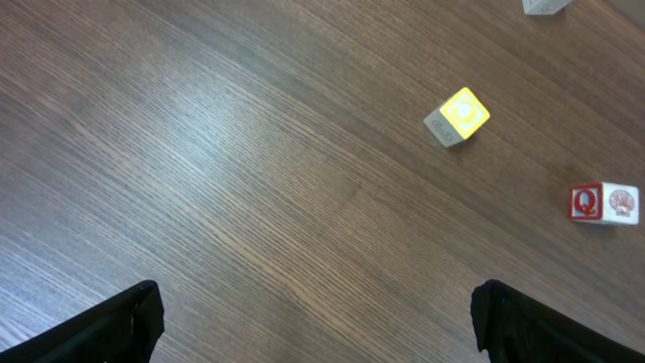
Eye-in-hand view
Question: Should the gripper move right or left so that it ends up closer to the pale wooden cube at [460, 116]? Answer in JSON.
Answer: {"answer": "right"}

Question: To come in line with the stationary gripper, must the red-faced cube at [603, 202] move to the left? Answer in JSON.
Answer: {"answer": true}

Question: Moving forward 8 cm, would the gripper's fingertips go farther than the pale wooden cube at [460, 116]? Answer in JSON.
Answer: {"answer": false}

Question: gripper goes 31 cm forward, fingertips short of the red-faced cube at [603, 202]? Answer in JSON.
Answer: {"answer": false}

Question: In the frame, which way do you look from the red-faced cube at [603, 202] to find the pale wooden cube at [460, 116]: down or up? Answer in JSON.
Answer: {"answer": "up"}

